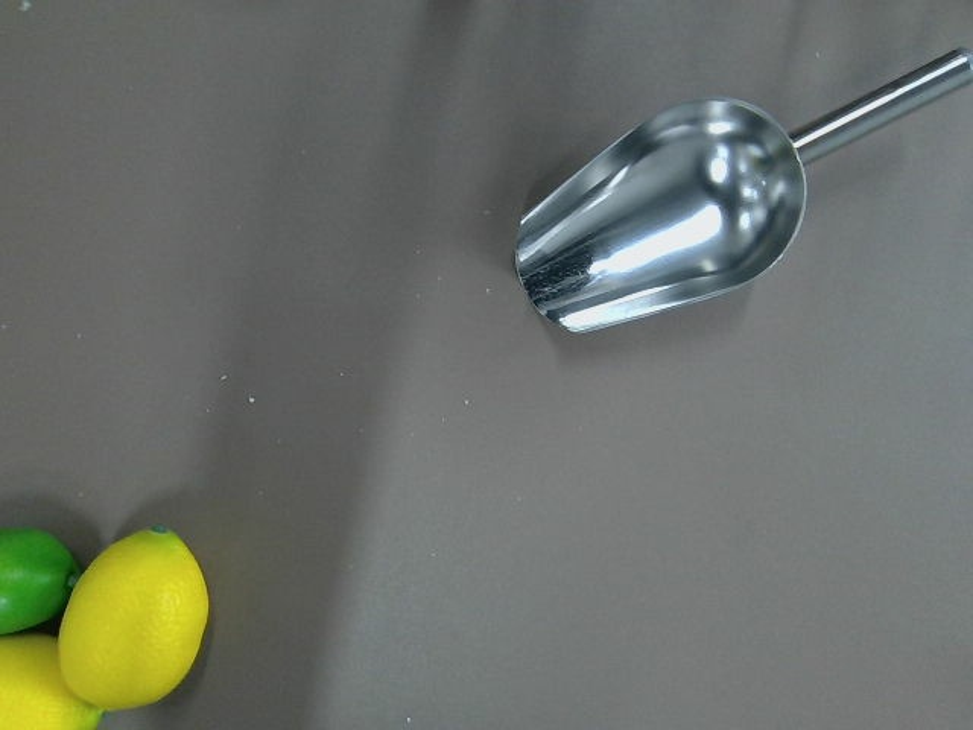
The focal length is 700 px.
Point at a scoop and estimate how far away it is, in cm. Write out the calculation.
Pixel: (669, 215)
Edges: (713, 99), (787, 247)
Span in the image = √((787 − 713)² + (247 − 99)²) = 165 px
Actual span ≈ 8.2 cm
Distance from the camera = focal length × actual span / span in the image = 700 × 8.2 / 165 = 34.8 cm
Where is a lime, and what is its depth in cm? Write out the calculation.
Pixel: (32, 580)
Edges: (39, 530), (39, 624)
Span in the image = 624 − 530 = 94 px
Actual span ≈ 4.7 cm
Distance from the camera = focal length × actual span / span in the image = 700 × 4.7 / 94 = 35.0 cm
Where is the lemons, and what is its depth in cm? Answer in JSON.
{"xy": [134, 616], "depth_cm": 33.3}
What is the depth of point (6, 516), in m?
0.386
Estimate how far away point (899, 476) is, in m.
0.395
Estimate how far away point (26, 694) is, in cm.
33.7
